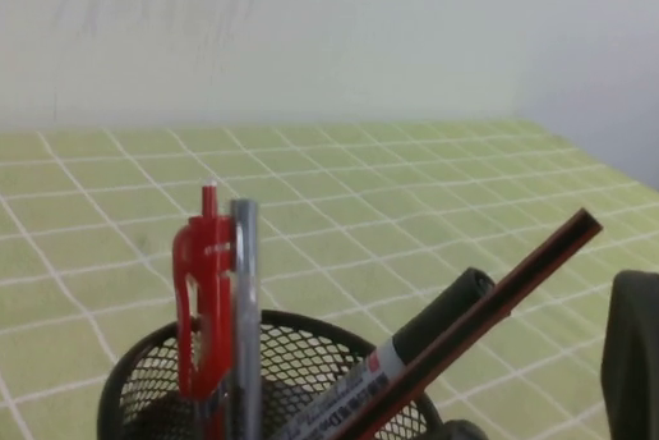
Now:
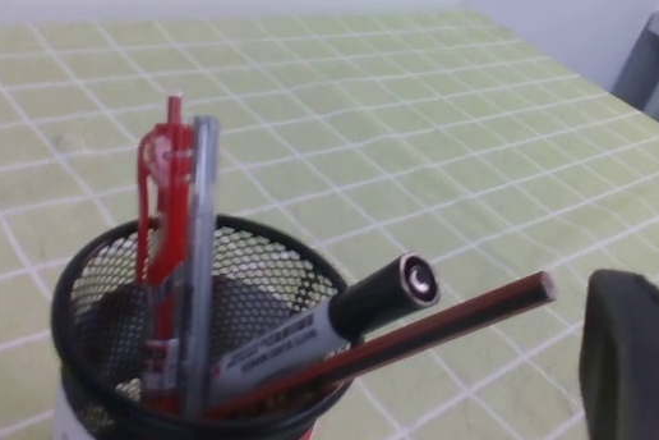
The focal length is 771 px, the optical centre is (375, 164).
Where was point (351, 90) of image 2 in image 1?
[419, 194]
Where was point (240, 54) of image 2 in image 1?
[308, 159]
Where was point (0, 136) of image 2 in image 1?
[85, 237]
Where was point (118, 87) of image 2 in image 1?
[195, 190]
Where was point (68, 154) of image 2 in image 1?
[152, 255]
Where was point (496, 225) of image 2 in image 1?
[583, 333]
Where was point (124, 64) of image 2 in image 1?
[199, 169]
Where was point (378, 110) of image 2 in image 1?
[448, 214]
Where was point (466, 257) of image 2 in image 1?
[559, 366]
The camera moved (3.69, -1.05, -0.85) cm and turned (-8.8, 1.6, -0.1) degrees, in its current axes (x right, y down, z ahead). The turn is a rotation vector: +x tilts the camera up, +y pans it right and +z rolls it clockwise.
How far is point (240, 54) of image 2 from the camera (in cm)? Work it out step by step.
In image 1: (308, 159)
Lens distortion: small
Without the rotation = (308, 159) rotated by (8.8, -1.6, 0.1) degrees = (285, 39)
Parallax in x = 285 − 240 = 45 px
Pixels from centre = 285 − 375 = -90 px
Depth = (focal length × move right − pixels from centre × move ahead) / parallax = (771 × 3.69 − (-90) × (-0.85)) / 45 = (2844.99 − 76.5) / 45 = 2768.49 / 45 = 61.5 cm
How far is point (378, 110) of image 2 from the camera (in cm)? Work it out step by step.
In image 1: (448, 214)
Lens distortion: small
Without the rotation = (448, 214) rotated by (8.8, -1.6, 0.1) degrees = (426, 95)
Parallax in x = 426 − 378 = 48 px
Pixels from centre = 426 − 375 = 51 px
Depth = (focal length × move right − pixels from centre × move ahead) / parallax = (771 × 3.69 − 51 × (-0.85)) / 48 = (2844.99 − (-43.35)) / 48 = 2888.34 / 48 = 60.2 cm
